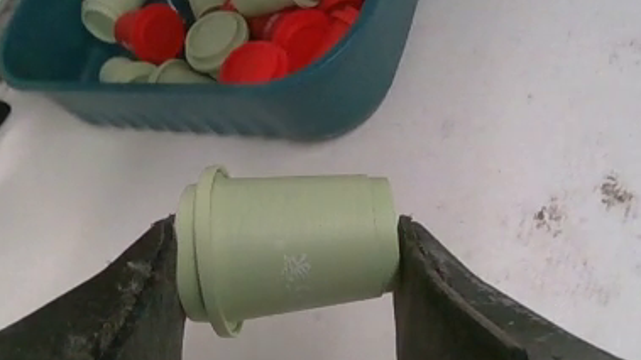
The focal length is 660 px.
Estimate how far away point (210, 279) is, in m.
0.128
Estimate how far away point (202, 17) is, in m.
0.352
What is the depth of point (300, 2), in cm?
32.9
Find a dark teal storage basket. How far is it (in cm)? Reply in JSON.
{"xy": [276, 103], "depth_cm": 29.3}
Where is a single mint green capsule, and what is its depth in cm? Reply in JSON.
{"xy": [291, 249], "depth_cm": 12.9}
